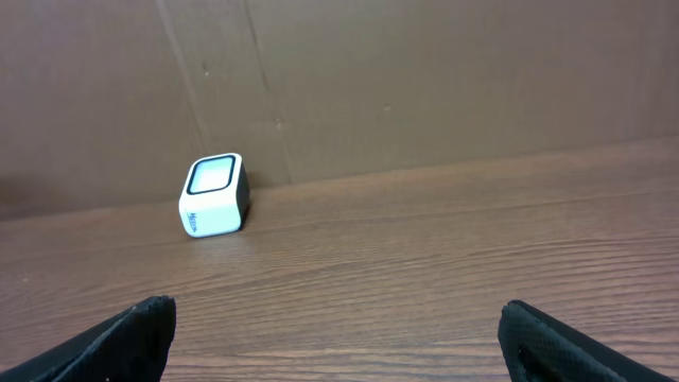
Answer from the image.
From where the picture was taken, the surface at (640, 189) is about 17.2 inches away.
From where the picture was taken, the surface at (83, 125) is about 25.7 inches away.
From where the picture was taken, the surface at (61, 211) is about 29.3 inches away.
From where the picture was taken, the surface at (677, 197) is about 16.1 inches away.
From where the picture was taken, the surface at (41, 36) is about 23.0 inches away.
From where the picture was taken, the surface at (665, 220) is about 14.8 inches away.
